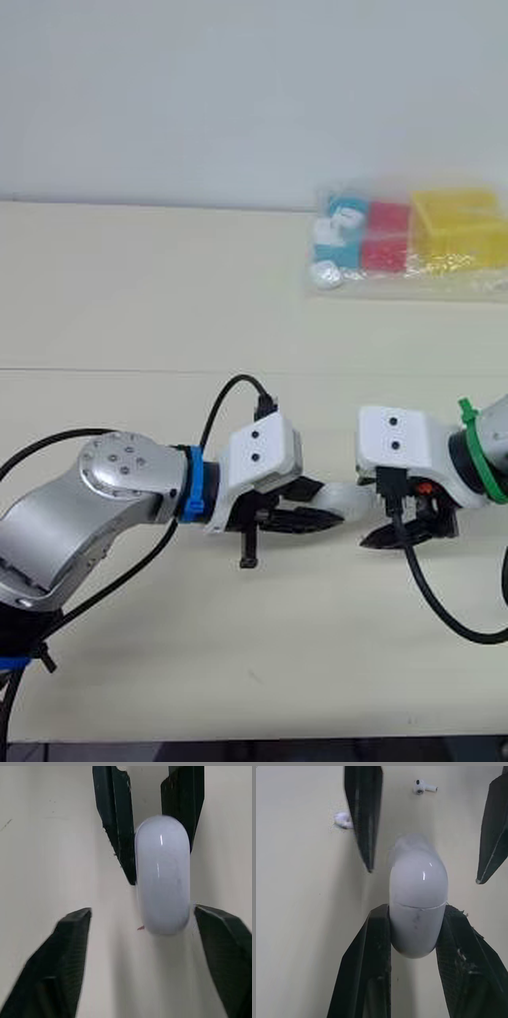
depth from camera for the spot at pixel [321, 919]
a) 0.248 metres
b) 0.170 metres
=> b)
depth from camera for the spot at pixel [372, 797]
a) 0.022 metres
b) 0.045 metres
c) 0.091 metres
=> c)
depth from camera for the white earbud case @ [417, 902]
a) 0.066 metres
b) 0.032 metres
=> a)
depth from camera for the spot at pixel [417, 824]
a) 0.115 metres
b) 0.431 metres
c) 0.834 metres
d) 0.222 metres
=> d)
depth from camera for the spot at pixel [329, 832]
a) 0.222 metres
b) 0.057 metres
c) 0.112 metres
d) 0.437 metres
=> a)
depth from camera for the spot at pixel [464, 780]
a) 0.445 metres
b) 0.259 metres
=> b)
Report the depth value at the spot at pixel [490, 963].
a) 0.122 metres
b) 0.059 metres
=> b)
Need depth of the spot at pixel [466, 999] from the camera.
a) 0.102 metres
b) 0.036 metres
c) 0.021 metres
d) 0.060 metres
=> d)
